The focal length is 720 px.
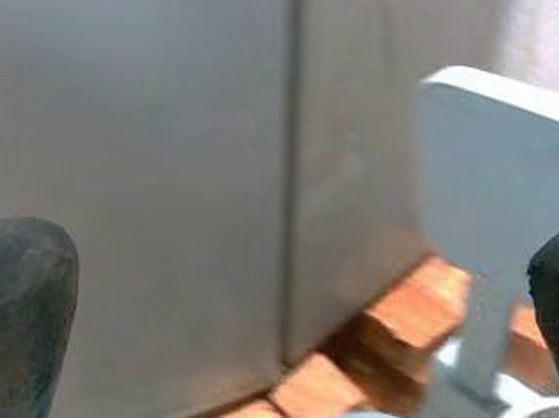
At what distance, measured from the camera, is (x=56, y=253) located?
9.0cm

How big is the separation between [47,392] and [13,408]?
0.015 m

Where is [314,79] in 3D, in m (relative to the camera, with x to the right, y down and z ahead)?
(0.029, -0.112, 0.624)

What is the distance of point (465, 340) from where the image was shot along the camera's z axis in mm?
666

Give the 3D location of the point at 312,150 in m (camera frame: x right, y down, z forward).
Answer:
(0.030, -0.054, 0.667)

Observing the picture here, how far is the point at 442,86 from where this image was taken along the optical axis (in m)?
0.540

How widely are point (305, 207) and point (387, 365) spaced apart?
12.38 inches

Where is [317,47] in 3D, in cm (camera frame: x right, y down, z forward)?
(3.2, -13.7, 61.0)

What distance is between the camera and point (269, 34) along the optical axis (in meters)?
0.567

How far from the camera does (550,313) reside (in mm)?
100

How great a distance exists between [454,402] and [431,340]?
16.4cm

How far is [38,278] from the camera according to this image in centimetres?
8.3

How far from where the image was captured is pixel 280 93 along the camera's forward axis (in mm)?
601

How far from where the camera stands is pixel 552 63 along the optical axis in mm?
853

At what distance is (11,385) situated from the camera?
0.241ft
